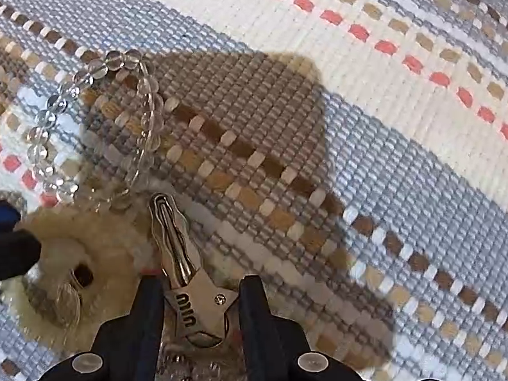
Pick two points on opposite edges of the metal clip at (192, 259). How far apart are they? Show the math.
Actual size ≈ 4.7 cm
Edge pixels: (180, 212), (216, 345)
Size in the image = √((216 - 180)² + (345 - 212)²) = 138 px
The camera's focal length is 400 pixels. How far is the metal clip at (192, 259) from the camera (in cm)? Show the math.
Distance from the camera = focal length · actual size / size in the image = 400 · 4.7 / 138 = 13.6 cm
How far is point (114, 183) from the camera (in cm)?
14.7
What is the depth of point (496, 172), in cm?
12.6
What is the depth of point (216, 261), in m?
0.136
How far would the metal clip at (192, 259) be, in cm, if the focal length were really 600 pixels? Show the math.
Distance from the camera = focal length · actual size / size in the image = 600 · 4.7 / 138 = 20.4 cm
